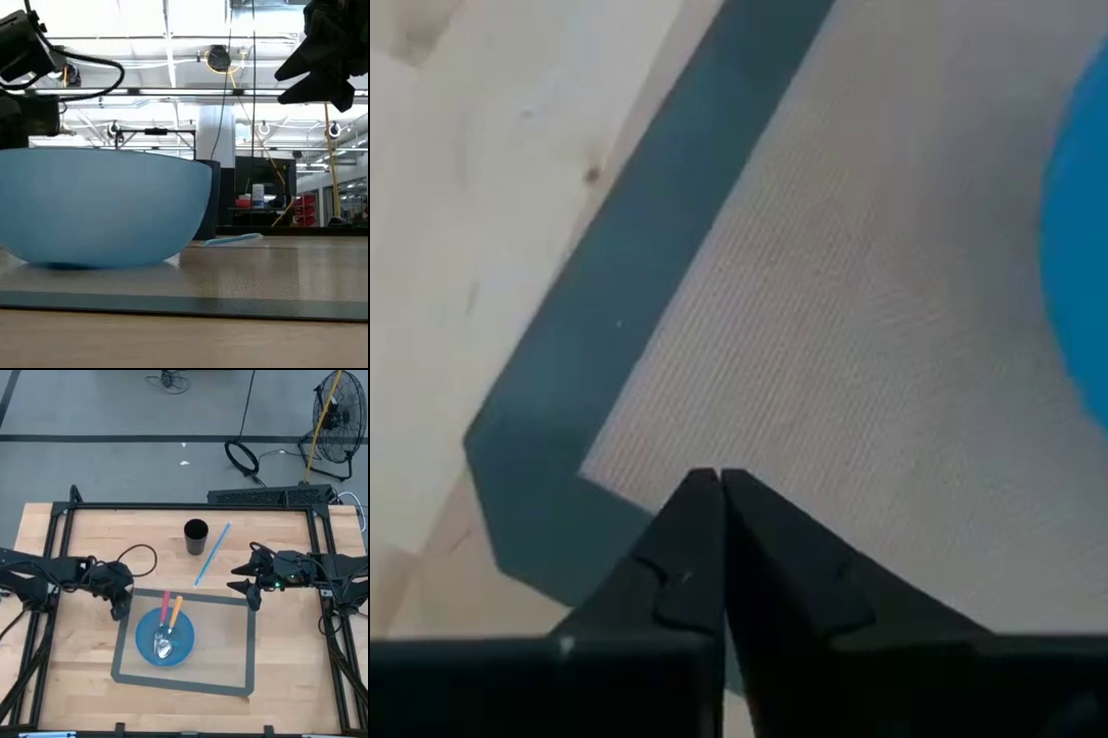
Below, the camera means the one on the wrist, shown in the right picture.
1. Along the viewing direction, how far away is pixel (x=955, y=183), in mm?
188 millimetres
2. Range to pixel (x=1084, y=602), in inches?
7.1 inches
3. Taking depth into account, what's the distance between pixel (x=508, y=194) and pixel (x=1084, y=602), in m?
0.176 metres
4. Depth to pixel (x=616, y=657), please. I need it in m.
0.034 metres
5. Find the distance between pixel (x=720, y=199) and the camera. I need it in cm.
16.6 centimetres
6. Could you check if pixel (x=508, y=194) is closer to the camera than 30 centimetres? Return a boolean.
true
